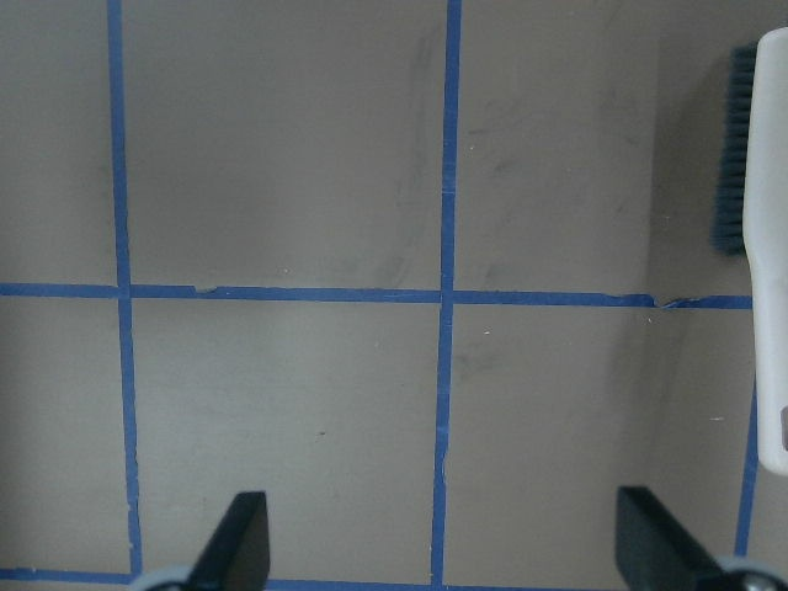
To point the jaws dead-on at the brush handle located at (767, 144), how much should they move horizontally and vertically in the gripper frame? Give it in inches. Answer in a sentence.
It's 8.7 inches right and 5.3 inches up in the gripper's frame.
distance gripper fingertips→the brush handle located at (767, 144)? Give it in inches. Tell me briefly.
13.1 inches.
